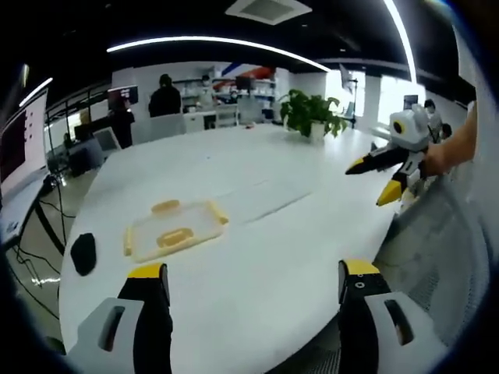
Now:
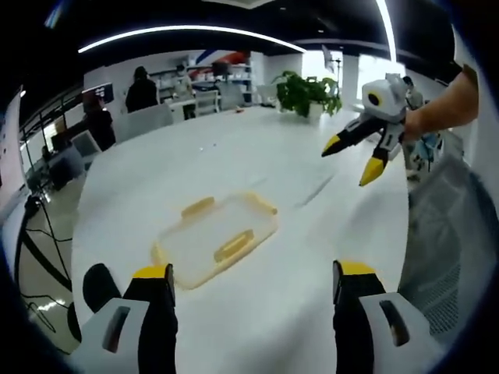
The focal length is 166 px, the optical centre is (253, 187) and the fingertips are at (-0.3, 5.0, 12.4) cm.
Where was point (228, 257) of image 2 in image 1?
[169, 245]
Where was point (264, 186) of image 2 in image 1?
[228, 198]
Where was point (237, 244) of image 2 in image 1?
[175, 236]
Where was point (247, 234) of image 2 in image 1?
[185, 230]
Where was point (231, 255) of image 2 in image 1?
[171, 245]
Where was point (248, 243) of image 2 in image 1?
[186, 239]
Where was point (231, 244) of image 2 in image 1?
[171, 235]
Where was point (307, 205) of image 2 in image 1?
[260, 220]
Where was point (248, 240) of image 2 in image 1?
[186, 236]
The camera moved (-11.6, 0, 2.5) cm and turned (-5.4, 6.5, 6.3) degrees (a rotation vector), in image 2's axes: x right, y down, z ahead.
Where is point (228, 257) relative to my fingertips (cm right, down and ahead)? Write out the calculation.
Match in image 1: (169, 245)
Lens distortion: too large to triangulate
Depth ≈ 19.0 cm
Right of the camera ≈ -3.2 cm
Down from the camera ≈ 8.6 cm
Offset = (right, down, depth) - fingertips = (-3.2, 8.6, 19.0) - (-0.3, 5.0, 12.4) = (-2.9, 3.6, 6.6) cm
Is that point where the fingertips would close? no
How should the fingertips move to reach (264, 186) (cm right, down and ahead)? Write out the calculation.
Match in image 1: (228, 198)
Lens distortion: small
With the camera's turn undone = (228, 198) rotated by (5.4, -6.5, -6.3) degrees = (209, 186)
Shift in x = 209 - 264 = -55 px
Pixels from centre = 209 - 253 = -44 px
Depth = (focal length · move right - pixels from centre · move ahead) / shift = (166 · (-11.6) - (-44) · 2.5) / (-55) = (-1925.6 - (-110)) / (-55) = -1815.6 / (-55) = 33.0 cm
Right of the camera = (x - centre x) · depth / focal length = (264 - 253) · 33.0 / 166 = 2.2 cm
Down from the camera = (y - centre y) · depth / focal length = (186 - 187) · 33.0 / 166 = -0.2 cm
Offset = (right, down, depth) - fingertips = (2.2, -0.2, 33.0) - (-0.3, 5.0, 12.4) = (2.5, -5.2, 20.6) cm
Is that point where the fingertips would close? no
